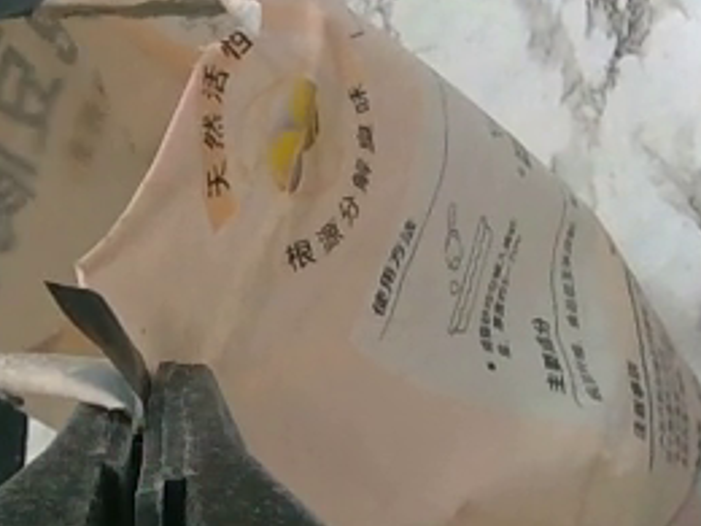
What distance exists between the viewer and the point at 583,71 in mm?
401

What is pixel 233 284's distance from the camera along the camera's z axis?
0.158 meters

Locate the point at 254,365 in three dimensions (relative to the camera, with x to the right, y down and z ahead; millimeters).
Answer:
(-15, 16, 163)

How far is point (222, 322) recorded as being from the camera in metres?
0.157

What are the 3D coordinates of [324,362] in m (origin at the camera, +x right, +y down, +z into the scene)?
(-0.005, 0.016, 0.175)

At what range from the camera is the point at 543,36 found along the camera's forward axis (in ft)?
1.382

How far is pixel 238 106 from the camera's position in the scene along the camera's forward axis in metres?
0.162

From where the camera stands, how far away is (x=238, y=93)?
0.162 meters

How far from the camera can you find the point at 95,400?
0.408 ft

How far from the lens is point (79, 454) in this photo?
10.2 cm

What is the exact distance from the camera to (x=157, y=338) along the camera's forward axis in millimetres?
145
